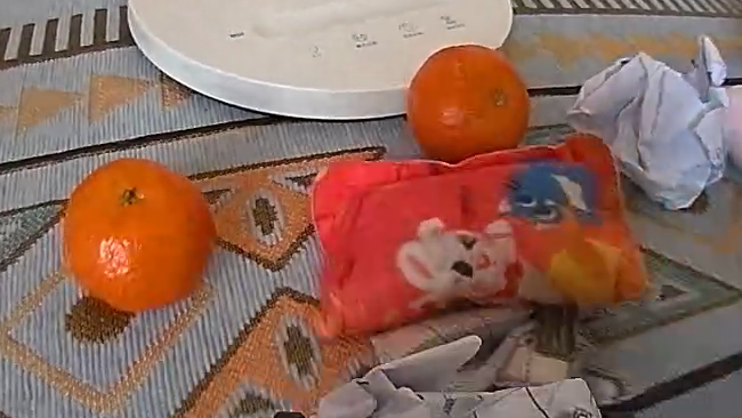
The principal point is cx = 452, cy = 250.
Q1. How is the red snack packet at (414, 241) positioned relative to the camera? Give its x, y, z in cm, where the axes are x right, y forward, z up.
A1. [-0.8, 16.9, 0.2]

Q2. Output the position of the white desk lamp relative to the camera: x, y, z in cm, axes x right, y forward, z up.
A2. [-6.2, 24.7, 9.2]

